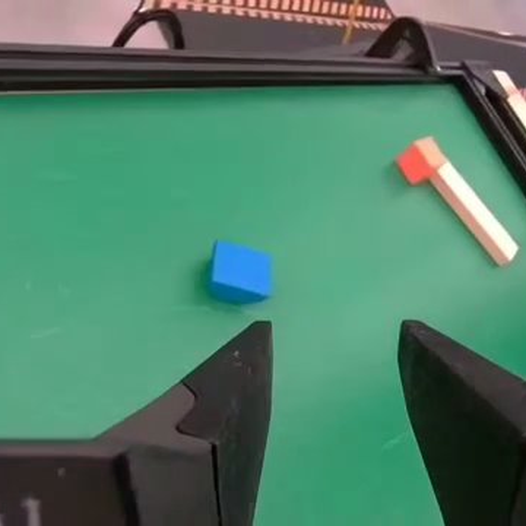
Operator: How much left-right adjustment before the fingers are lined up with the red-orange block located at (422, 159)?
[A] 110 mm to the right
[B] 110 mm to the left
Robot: [A]
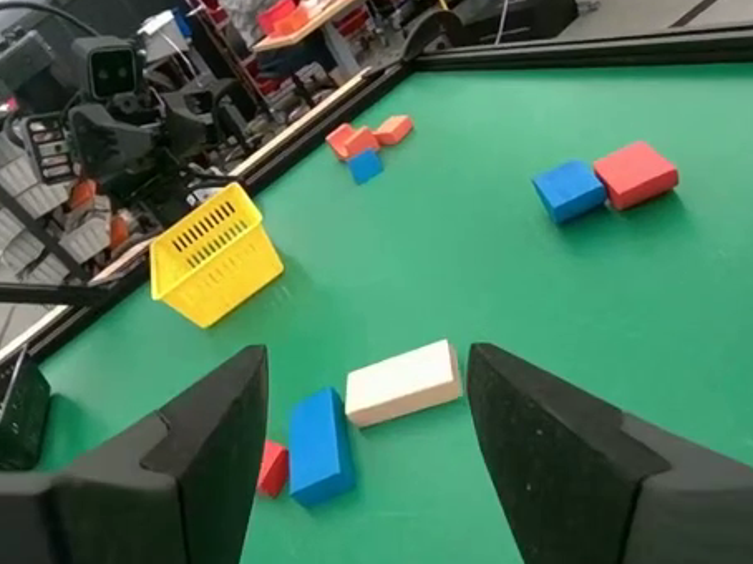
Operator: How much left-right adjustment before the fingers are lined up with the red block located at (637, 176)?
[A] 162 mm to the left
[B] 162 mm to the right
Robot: [B]
